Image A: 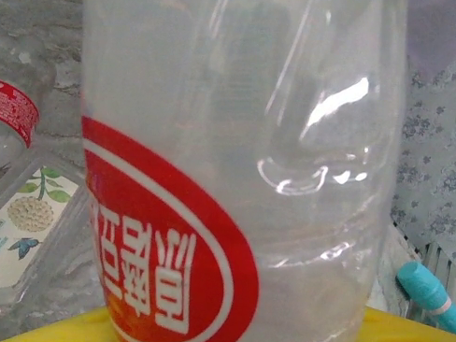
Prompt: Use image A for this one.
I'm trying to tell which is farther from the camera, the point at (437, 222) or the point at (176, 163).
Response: The point at (437, 222) is the more distant one.

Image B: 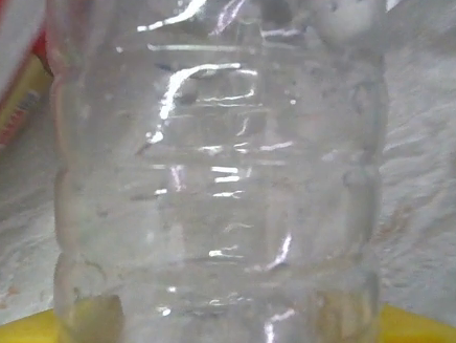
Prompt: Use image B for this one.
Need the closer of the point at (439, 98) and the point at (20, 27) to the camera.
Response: The point at (20, 27) is nearer.

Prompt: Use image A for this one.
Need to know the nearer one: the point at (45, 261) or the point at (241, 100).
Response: Looks like the point at (241, 100).

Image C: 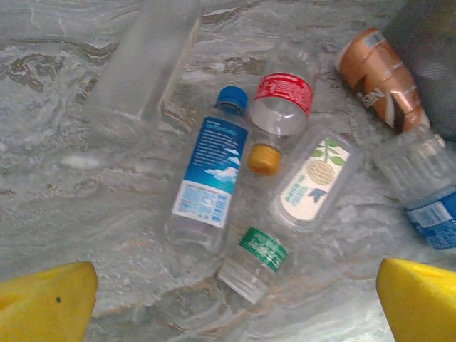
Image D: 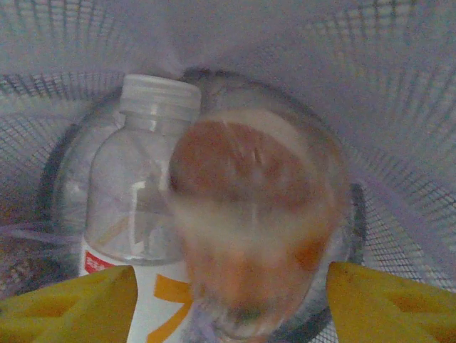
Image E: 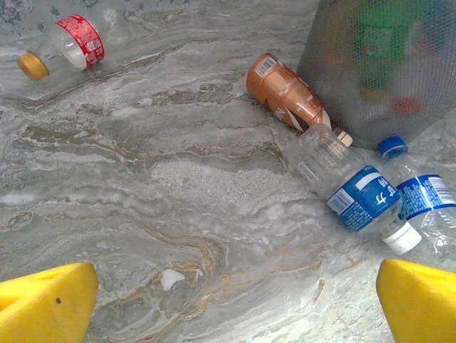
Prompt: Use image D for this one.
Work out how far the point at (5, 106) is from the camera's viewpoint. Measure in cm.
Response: Maybe 17.6 cm.

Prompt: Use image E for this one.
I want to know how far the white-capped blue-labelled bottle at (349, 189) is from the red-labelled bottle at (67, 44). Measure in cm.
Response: ~38.2 cm

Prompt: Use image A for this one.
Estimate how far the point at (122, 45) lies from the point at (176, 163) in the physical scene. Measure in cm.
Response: The distance is about 1.8 cm.

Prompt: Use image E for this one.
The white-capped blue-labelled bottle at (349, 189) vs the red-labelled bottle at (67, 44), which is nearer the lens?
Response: The closer one is the white-capped blue-labelled bottle.

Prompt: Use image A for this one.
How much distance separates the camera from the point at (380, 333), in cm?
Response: Maybe 7.0 cm.

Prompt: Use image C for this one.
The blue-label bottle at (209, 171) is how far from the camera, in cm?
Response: The blue-label bottle at (209, 171) sits about 22.4 cm away.

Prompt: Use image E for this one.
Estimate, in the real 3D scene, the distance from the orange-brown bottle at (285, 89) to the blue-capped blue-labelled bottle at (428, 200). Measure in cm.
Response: Approximately 20.5 cm.

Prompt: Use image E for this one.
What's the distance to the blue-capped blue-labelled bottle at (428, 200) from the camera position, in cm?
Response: It's roughly 29.8 cm from the lens.

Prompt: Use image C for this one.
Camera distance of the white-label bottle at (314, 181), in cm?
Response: Estimated at 23.1 cm.

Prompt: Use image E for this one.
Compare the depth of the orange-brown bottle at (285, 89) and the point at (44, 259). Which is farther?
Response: The orange-brown bottle at (285, 89) is farther.

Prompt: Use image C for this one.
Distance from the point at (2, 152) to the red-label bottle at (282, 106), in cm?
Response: That's roughly 26.0 cm.

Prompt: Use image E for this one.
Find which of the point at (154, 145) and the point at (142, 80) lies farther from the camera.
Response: The point at (142, 80), I'd say.

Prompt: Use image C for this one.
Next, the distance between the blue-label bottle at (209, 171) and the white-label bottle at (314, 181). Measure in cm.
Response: Best guess: 8.7 cm.

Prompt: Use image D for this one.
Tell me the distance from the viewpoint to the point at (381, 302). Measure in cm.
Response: That's 6.4 cm.

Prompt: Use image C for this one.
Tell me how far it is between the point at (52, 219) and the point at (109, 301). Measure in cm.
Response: Somewhere around 8.7 cm.

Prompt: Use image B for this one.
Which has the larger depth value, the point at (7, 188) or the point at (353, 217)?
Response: The point at (353, 217) sits farther back.

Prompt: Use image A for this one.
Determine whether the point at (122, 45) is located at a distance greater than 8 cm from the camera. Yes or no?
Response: no

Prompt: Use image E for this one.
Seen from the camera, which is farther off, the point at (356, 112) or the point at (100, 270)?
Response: The point at (356, 112) sits farther back.

